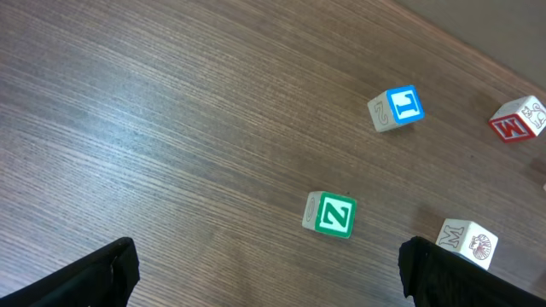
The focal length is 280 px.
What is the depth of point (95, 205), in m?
0.207
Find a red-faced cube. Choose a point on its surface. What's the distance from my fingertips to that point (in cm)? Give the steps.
Where the fingertips would meet: pixel (271, 252), depth ≈ 9.5 cm
Red-faced cube: pixel (518, 120), depth ≈ 26.4 cm
Ahead = object depth - fingertip depth = 26.4 - 9.5 = 16.9 cm
Right of the fingertips ≈ 23.6 cm
Down from the fingertips ≈ -6.6 cm
Distance = √(ahead² + right² + down²) = √(16.9² + 23.6² + (-6.6)²) = 29.8 cm
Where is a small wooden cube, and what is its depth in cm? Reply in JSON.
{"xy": [465, 238], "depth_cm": 22.9}
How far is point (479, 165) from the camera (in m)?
0.281
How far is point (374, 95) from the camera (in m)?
0.272
